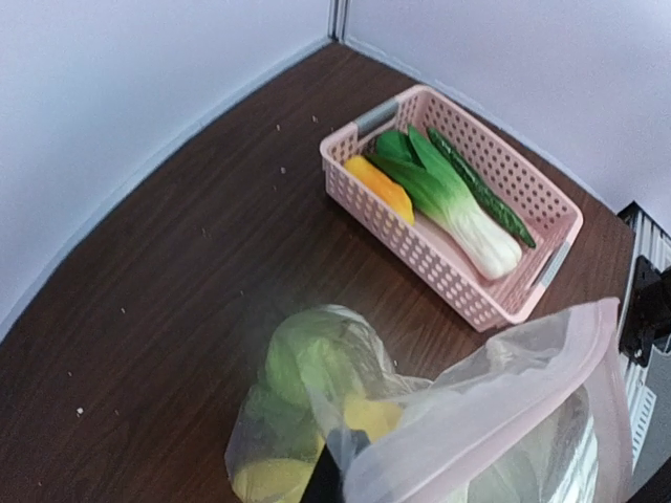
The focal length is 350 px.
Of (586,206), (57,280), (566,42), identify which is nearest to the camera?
(57,280)

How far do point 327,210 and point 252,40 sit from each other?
333 millimetres

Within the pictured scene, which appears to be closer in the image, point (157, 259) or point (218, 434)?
point (218, 434)

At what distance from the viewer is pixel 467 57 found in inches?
21.56

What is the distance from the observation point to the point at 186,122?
0.493 m

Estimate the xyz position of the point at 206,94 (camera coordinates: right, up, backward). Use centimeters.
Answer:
(-22.2, 26.9, -49.4)

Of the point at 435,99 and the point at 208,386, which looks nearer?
the point at 208,386

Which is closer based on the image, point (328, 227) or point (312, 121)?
point (328, 227)

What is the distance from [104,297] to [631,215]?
2.995 ft

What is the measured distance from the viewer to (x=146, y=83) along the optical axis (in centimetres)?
38.2

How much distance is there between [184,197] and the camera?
0.441 meters

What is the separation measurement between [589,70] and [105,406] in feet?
2.731

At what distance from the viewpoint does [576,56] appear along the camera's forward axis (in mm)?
417

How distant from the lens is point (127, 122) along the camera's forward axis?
395 millimetres

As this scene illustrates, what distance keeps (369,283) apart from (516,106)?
45.4cm

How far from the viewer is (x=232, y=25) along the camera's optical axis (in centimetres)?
43.8

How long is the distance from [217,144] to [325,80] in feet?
0.745

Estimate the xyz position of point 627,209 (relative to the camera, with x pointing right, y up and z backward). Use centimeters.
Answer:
(56.8, 10.7, -54.6)

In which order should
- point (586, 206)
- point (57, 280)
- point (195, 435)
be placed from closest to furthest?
point (195, 435), point (57, 280), point (586, 206)

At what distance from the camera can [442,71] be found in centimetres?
60.2

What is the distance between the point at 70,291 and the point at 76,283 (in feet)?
0.045

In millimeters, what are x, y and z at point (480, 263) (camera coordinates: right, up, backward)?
(163, -2, -402)

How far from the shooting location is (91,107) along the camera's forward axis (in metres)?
0.331
